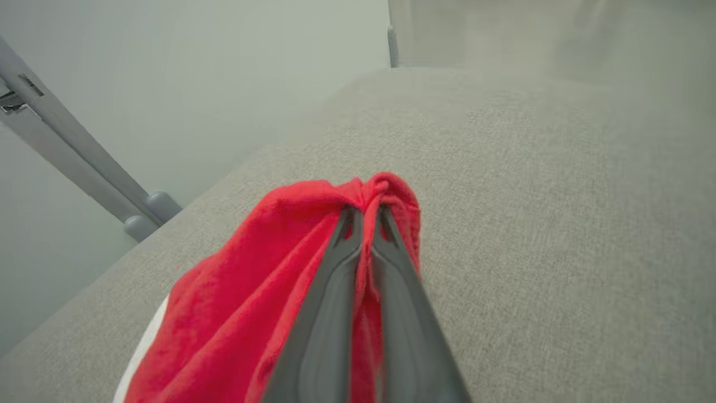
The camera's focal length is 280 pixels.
* **lens-to-spot at (x=117, y=24) distance (centimeters):** 41.3
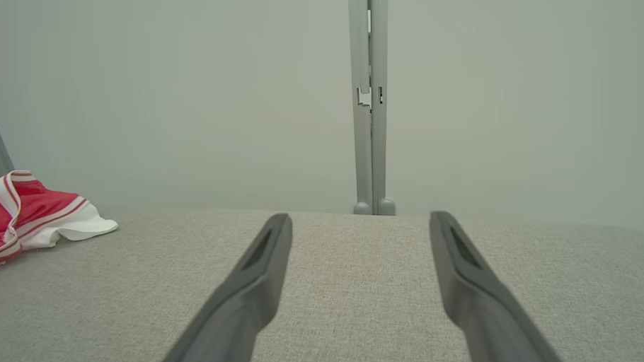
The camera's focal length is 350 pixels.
* **lens-to-spot at (x=416, y=19) distance (centimeters):** 64.8
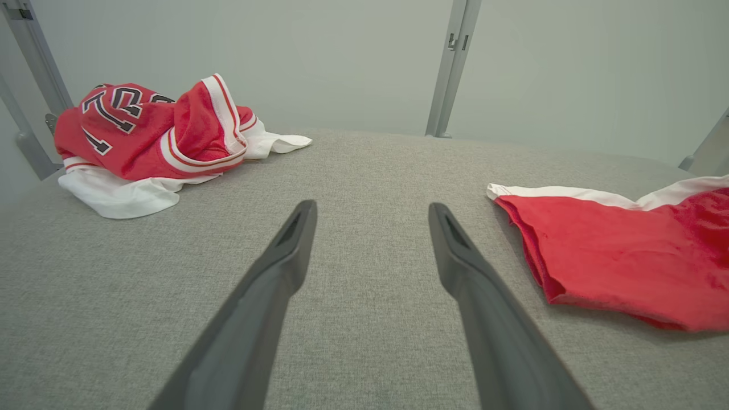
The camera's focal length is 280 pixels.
* **lens-to-spot at (x=259, y=33) distance (centimeters):** 61.6
